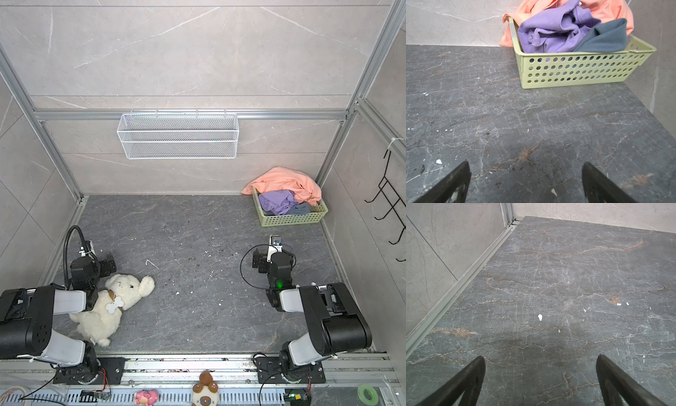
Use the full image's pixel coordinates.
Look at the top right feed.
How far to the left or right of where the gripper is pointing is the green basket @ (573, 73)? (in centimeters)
10.6 cm to the right
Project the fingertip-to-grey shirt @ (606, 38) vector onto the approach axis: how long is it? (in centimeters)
around 17.1 cm
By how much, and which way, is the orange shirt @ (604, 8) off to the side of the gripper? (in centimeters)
16.7 cm to the right
